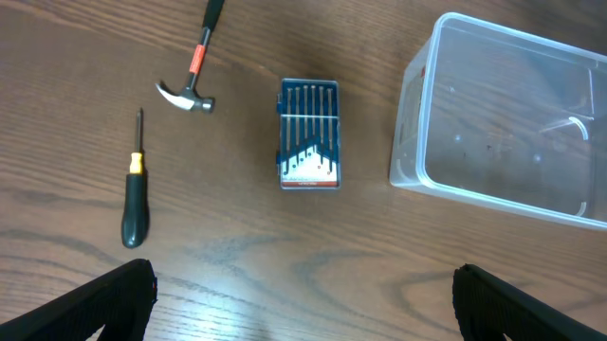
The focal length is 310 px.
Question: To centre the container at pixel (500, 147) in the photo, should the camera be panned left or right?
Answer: right

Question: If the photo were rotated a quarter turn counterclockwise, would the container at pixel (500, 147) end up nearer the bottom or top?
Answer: top

